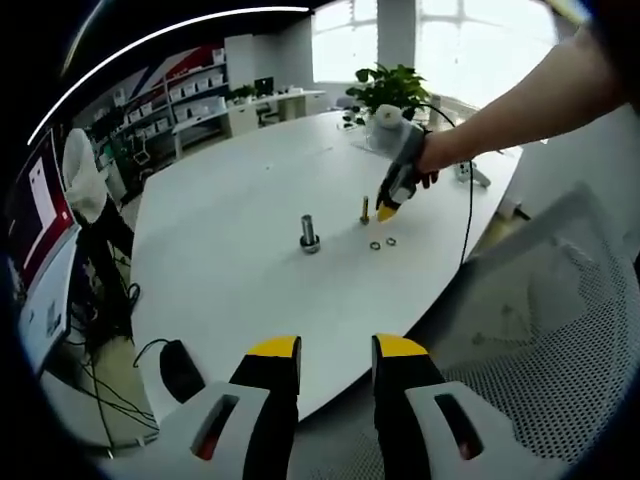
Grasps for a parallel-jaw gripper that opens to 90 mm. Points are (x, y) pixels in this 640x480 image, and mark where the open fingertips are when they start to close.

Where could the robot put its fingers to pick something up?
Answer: [[297, 231], [319, 231]]

